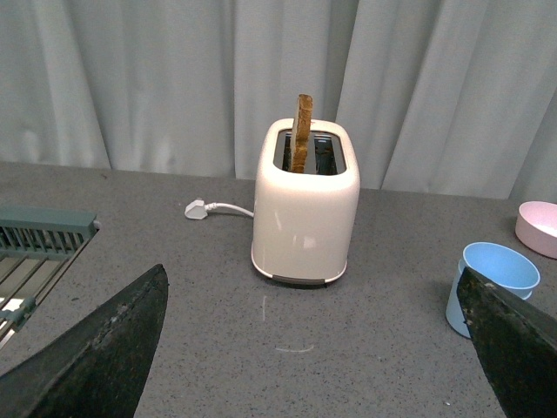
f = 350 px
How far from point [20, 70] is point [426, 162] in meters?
0.790 metres
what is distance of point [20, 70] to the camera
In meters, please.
0.646 metres
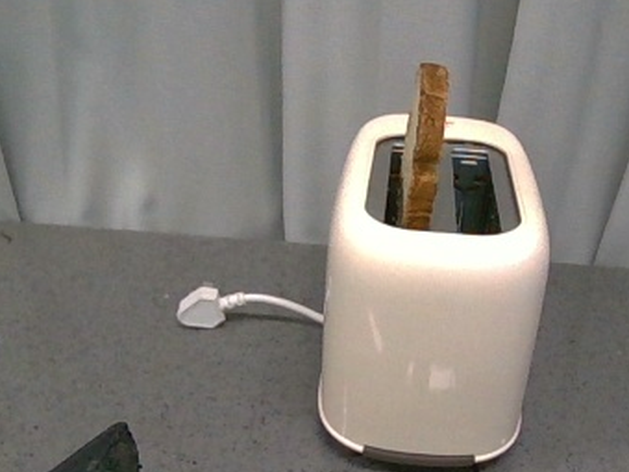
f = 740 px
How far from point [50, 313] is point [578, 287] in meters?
0.465 metres
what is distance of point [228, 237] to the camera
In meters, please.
0.746 metres
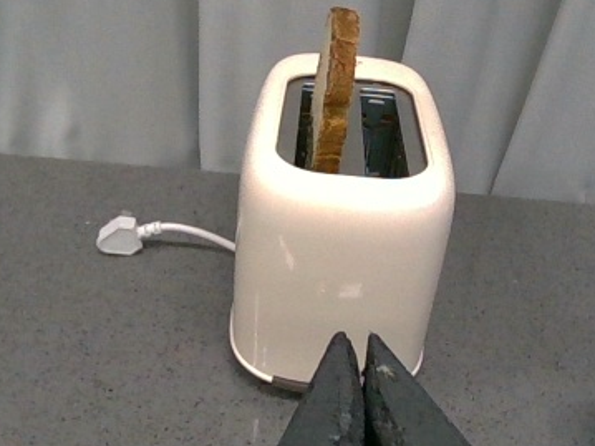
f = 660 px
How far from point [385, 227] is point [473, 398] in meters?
0.169 metres
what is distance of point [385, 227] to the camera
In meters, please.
0.366 metres
